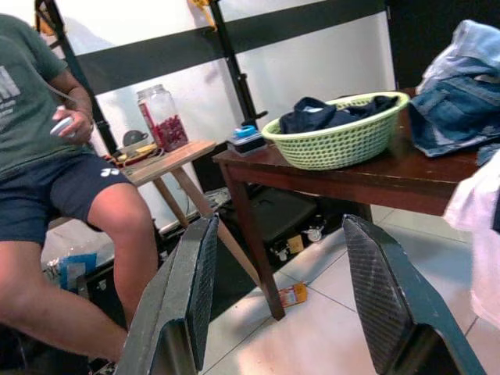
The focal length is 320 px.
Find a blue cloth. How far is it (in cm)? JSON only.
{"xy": [455, 116], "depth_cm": 46.9}
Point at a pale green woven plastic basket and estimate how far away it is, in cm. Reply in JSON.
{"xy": [346, 144], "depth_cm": 52.0}
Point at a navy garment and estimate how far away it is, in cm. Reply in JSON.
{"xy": [313, 115], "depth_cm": 62.0}
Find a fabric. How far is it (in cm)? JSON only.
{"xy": [61, 185], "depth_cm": 83.3}
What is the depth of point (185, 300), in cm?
7.2
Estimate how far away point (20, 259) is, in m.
0.686
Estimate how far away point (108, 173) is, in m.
0.833
